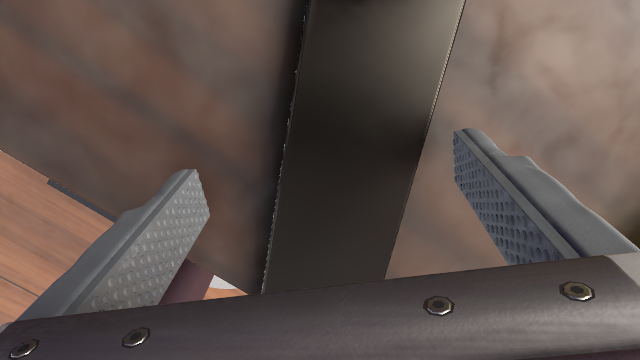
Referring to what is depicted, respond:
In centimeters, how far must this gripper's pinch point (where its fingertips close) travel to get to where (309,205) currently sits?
1.9

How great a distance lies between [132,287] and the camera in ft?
0.41

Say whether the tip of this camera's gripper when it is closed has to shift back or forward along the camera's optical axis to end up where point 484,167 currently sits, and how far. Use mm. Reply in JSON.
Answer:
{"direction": "back", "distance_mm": 48}

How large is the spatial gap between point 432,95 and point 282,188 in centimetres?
7.7

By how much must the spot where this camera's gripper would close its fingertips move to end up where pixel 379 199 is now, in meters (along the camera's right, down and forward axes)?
(0.025, 0.011, 0.008)

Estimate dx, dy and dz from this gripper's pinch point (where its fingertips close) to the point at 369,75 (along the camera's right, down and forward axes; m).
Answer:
(0.018, -0.040, -0.014)

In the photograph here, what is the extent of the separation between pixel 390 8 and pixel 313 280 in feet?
0.43

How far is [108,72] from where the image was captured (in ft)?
0.66

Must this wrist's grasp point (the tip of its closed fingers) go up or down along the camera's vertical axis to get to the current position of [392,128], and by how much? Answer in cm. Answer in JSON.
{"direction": "up", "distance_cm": 2.0}

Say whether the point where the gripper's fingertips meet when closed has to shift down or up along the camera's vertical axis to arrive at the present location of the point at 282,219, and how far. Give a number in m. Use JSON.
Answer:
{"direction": "down", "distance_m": 0.021}

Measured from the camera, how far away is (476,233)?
0.23 m

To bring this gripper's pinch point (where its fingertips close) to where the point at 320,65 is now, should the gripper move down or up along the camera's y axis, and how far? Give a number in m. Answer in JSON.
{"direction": "up", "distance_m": 0.044}

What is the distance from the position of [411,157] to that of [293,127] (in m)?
0.05

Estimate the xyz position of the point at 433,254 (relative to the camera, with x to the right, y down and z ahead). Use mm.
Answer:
(63, 41, 233)

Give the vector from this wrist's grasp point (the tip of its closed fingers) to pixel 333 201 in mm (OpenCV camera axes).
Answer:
(4, 12, 9)

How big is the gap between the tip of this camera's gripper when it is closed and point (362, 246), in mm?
43

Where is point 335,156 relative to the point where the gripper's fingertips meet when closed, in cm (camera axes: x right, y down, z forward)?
(0.5, -0.8, 0.1)

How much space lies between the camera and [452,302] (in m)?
0.07

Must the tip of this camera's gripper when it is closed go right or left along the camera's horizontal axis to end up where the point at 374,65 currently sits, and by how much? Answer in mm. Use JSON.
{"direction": "right", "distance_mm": 20}

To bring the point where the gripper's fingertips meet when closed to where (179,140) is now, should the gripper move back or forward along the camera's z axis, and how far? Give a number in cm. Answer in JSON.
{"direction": "forward", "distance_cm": 2.7}
